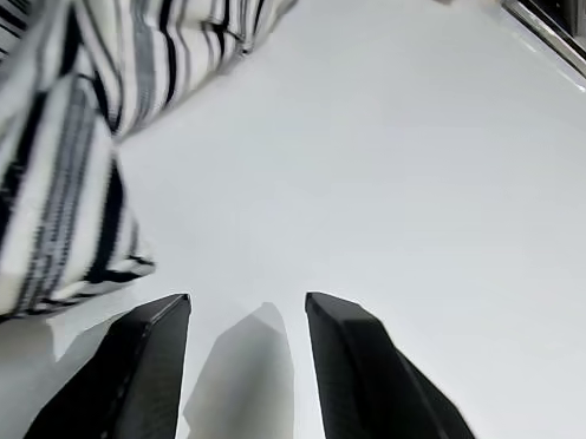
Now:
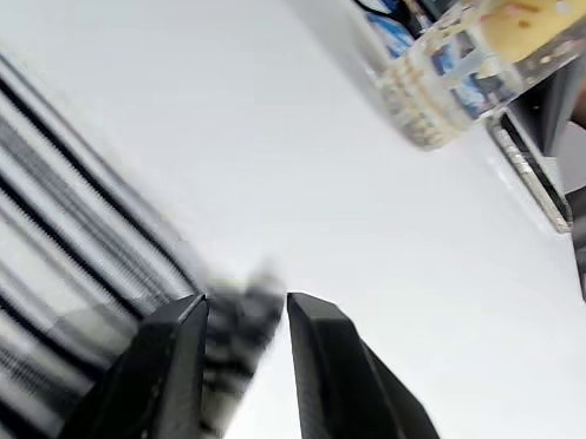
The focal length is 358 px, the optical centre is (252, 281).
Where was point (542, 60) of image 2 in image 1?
out of view
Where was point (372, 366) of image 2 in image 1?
on the gripper
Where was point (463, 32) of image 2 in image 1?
out of view
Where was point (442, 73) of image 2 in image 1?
out of view
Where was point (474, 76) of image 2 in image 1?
out of view
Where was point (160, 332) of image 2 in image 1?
on the gripper
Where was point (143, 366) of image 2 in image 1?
on the gripper
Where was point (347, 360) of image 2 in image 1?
on the gripper
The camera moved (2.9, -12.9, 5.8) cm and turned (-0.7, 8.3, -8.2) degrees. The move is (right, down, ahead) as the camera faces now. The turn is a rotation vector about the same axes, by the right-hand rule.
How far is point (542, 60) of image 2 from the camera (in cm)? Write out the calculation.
Same point in image 1: out of view, so can't triangulate
Estimated depth: about 22.5 cm
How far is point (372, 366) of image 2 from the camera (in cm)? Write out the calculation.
Same point in image 1: it moves with the camera, so can't triangulate
Estimated depth: about 6.5 cm
